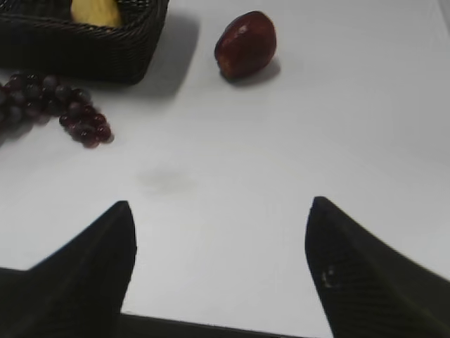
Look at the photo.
**Is the spot at pixel x=95, y=10 rightward of where the gripper currently is? Write 1 for yes and 0 for no.**
0

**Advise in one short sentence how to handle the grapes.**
Grip them lightly so that none get crushed or pulled off the bunch.

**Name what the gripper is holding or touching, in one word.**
Nothing

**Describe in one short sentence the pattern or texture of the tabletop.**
It is plain white and looks smooth, with soft shadows and reflections on it.

